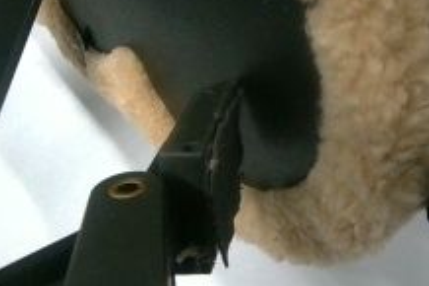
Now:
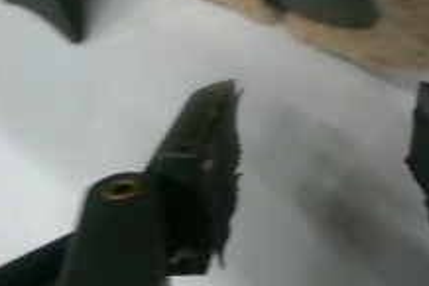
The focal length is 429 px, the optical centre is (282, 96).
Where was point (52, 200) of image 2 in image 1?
hidden
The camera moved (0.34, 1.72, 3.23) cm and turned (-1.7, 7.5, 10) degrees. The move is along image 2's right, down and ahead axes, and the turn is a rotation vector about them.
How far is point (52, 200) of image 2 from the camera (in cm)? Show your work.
Same point in image 1: hidden, so can't triangulate
Depth by eye ≈ 14.3 cm
